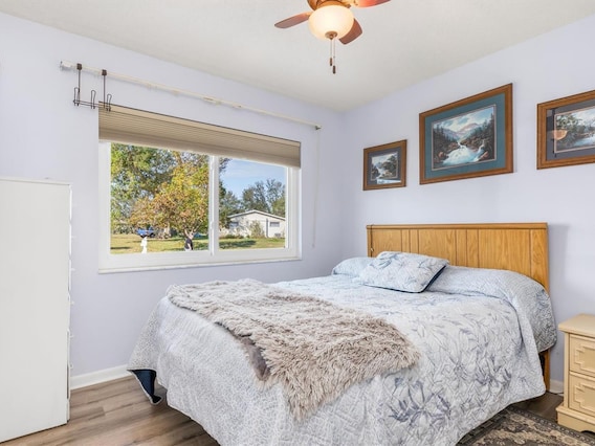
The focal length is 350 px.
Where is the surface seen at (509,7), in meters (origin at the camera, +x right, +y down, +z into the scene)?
(1.36, -1.37, 2.23)

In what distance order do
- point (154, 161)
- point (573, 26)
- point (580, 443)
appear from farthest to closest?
1. point (154, 161)
2. point (573, 26)
3. point (580, 443)

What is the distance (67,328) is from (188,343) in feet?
2.91

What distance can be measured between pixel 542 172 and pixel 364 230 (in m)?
1.81

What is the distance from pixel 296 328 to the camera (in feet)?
5.21

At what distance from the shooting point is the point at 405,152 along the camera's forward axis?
352 centimetres

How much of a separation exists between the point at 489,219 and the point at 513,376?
50.1 inches

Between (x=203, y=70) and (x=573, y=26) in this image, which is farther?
(x=203, y=70)

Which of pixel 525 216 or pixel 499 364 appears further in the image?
pixel 525 216

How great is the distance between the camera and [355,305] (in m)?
2.19

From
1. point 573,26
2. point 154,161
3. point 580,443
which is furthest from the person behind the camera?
point 154,161

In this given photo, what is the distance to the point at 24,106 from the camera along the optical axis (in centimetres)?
243

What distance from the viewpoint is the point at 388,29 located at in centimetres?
246

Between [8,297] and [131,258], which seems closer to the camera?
[8,297]

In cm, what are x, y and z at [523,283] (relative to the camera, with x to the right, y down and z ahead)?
(153, 41, 237)

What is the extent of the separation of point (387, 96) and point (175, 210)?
2463 millimetres

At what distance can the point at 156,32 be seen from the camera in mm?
2551

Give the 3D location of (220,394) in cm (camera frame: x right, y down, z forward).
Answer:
(-32, 72, 148)

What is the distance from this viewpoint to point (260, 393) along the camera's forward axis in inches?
50.8

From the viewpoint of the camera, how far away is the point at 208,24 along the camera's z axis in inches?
96.2

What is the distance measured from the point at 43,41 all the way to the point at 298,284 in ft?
8.40

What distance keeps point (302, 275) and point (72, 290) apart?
215 cm

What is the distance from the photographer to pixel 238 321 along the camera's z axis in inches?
65.1
